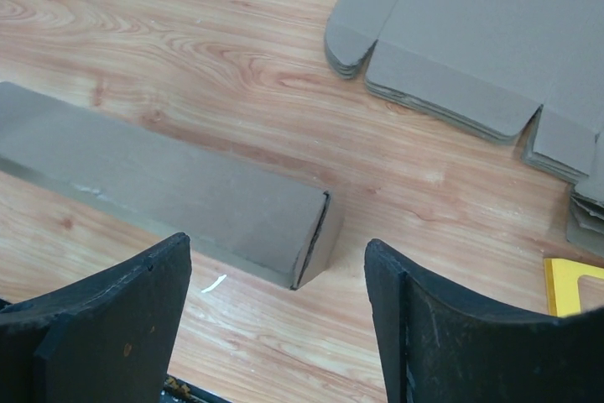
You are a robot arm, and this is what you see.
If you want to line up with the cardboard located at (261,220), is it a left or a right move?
For alignment with the cardboard located at (261,220), the direction of travel is left.
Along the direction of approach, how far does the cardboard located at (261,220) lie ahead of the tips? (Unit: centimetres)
The forward distance from the fingertips along the tool axis to the cardboard located at (261,220) is 3.9 cm.
